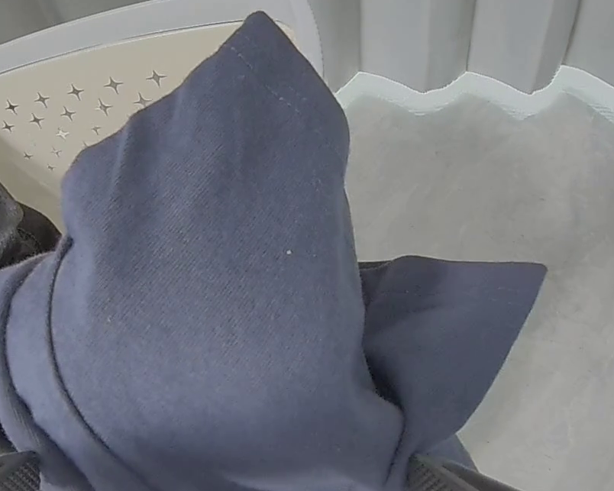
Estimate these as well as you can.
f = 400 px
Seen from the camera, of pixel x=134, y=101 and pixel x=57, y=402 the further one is pixel x=134, y=101.
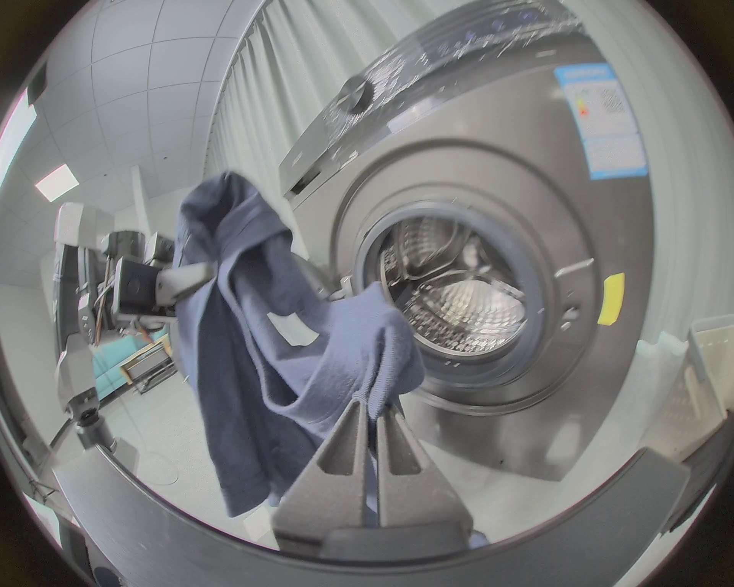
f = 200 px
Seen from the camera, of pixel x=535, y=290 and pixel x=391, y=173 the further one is pixel x=391, y=173.
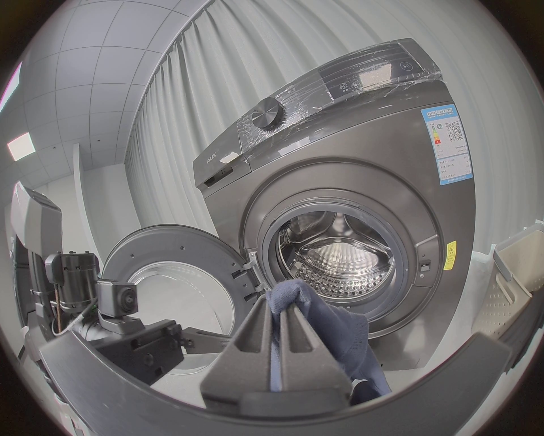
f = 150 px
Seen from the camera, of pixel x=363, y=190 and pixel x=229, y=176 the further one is pixel x=229, y=176.
